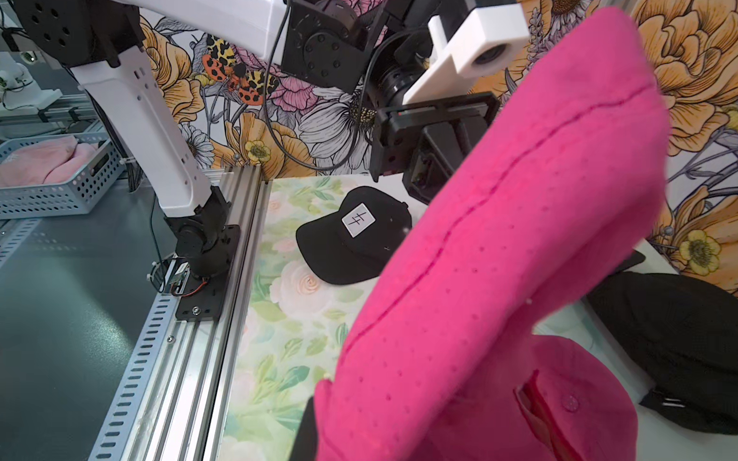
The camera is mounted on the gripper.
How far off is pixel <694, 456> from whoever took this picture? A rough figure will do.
about 0.40 m

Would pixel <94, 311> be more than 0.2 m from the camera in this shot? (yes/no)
yes

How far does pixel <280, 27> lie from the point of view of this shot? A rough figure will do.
about 0.28 m

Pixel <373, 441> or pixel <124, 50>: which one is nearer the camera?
pixel <373, 441>

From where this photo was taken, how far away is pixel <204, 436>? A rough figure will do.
about 0.38 m

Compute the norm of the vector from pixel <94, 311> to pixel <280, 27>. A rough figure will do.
about 0.50 m

